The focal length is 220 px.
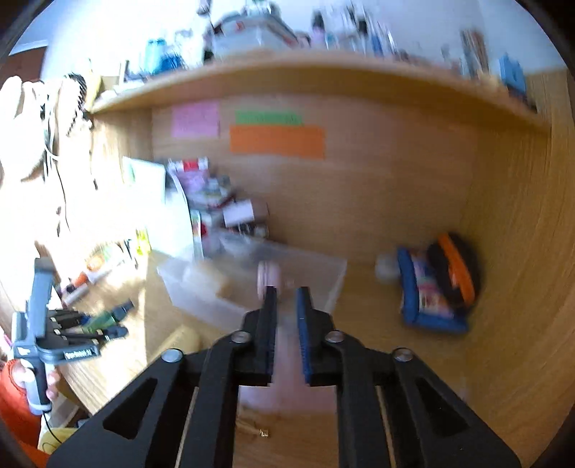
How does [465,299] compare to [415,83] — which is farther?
[465,299]

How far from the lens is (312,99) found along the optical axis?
14.18 inches

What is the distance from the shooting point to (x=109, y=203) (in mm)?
414

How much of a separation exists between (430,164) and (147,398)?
48.1 cm

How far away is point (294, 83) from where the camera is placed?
271mm

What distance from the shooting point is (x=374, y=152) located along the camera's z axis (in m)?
0.374

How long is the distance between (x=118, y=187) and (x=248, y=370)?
576mm

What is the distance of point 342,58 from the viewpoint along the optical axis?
0.154 meters

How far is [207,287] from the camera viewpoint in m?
0.315

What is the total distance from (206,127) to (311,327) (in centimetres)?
50.6

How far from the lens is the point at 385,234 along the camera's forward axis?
43.7 cm

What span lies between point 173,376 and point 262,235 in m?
0.407

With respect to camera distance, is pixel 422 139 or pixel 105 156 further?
pixel 105 156

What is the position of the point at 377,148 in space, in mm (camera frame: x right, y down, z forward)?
(177, -174, 369)

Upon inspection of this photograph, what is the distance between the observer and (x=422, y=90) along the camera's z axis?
0.183 metres

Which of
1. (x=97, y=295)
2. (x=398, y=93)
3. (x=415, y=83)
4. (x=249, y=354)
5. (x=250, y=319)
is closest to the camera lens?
(x=249, y=354)

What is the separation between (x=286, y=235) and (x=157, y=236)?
0.307m

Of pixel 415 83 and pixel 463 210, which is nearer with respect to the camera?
pixel 415 83

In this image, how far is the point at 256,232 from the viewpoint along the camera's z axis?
1.513 feet

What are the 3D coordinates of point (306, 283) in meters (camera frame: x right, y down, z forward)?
(0.039, 0.078, 0.391)

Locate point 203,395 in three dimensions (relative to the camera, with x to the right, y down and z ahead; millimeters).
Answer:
(-21, 41, 45)

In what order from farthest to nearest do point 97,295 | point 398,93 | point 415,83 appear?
point 97,295, point 398,93, point 415,83

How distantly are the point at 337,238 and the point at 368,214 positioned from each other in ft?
0.288
